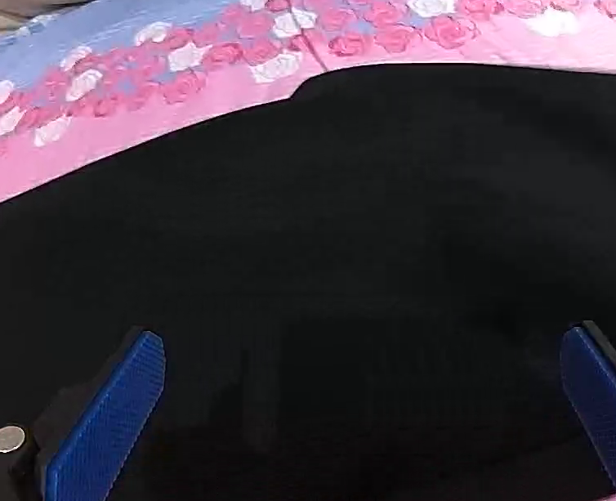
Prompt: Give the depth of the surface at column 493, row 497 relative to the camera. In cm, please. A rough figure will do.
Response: 15cm.

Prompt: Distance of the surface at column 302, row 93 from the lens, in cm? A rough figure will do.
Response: 26cm.

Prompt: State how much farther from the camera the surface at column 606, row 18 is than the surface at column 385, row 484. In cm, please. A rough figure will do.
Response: 11cm.

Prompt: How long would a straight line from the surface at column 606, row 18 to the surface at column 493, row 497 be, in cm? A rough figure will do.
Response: 31cm.

